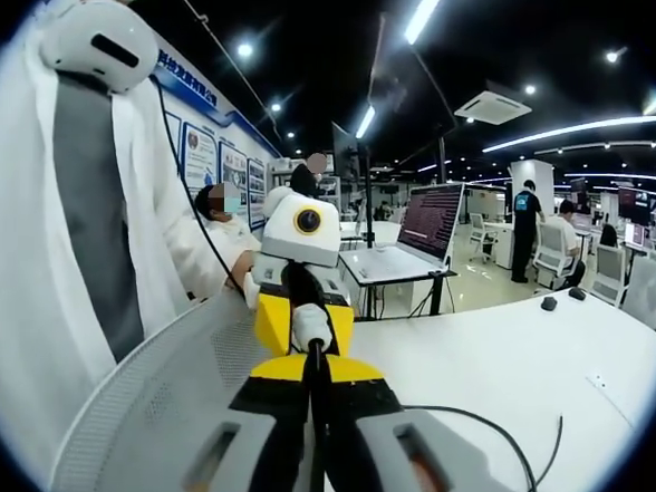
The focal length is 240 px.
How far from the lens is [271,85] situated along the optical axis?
108.52 inches

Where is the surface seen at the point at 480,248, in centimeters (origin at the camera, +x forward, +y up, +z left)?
(404.1, -2.9, -308.8)

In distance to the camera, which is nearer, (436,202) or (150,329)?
(150,329)

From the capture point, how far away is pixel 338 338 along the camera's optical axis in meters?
0.15

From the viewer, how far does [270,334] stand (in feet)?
0.49

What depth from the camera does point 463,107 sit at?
2.48m

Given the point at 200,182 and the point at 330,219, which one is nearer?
the point at 330,219

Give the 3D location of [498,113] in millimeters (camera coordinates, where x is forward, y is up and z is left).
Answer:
(2323, 1937, -2483)

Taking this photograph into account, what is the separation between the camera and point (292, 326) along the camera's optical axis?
150 millimetres

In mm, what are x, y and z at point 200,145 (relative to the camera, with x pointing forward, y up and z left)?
(2077, 1084, 1353)

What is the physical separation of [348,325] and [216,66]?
319.3 cm

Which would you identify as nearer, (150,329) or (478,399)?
(150,329)

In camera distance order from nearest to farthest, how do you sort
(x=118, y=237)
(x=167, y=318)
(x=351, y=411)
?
1. (x=351, y=411)
2. (x=118, y=237)
3. (x=167, y=318)

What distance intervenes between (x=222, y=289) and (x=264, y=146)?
176.97 inches

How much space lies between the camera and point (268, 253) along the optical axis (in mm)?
219

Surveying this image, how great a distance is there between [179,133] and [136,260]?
2.23 m

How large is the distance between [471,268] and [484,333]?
377.1cm

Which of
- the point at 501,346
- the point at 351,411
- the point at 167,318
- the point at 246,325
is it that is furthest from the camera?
the point at 501,346

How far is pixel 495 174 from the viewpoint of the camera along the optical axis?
15.977 ft

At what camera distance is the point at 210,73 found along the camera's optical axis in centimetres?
206.9

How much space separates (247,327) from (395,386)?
0.29m

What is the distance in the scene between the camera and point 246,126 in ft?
10.44

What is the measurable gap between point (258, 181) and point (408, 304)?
306.8cm
